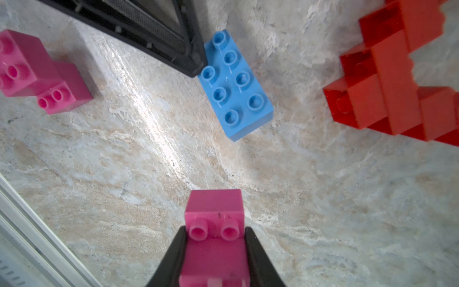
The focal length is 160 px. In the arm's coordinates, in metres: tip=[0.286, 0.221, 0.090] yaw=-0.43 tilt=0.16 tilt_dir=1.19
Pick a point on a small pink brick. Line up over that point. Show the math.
Small pink brick: pixel (214, 215)
Spot straight below the gripper: (220, 235)
Error right in the picture: about -0.003 m
Error up in the picture: about 0.017 m
Picture right, in the arm's axes = (cos(yaw), sin(yaw)) = (cos(-0.43), sin(-0.43)) = (0.909, -0.417)
Picture up, in the arm's axes = (-sin(yaw), cos(yaw)) = (0.417, 0.909)
Move = error right * picture right + error up * picture up = -0.003 * (0.909, -0.417) + 0.017 * (0.417, 0.909) = (0.004, 0.017) m
Target = tip + move = (0.286, 0.221) + (0.004, 0.017) = (0.290, 0.238) m
Distance to move = sqrt(0.004^2 + 0.017^2) = 0.017 m
Already lined up (within 0.02 m)? 0.017 < 0.02, so yes
